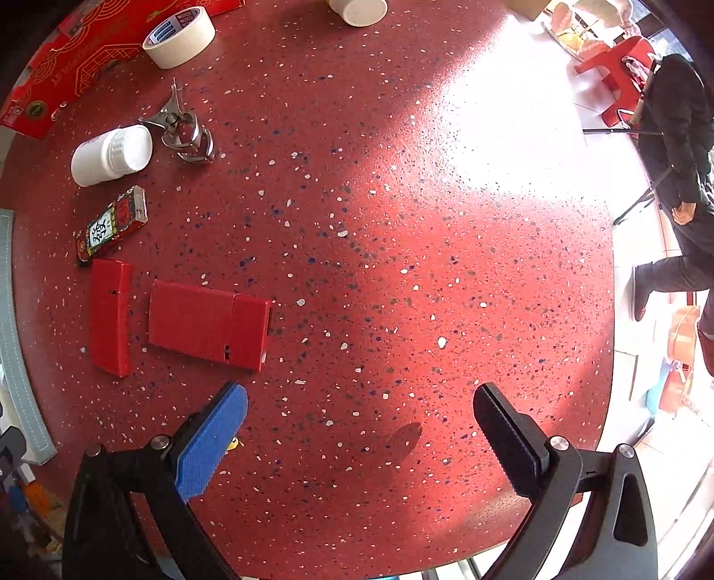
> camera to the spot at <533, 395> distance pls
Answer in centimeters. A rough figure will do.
16 centimetres
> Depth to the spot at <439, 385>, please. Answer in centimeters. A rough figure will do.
15 centimetres
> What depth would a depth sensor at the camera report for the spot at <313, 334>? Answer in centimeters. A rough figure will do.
15 centimetres
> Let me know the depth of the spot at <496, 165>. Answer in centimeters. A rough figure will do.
14 centimetres
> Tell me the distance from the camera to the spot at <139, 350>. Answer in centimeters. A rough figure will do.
14 centimetres
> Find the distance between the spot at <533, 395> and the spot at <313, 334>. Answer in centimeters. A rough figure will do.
15 centimetres
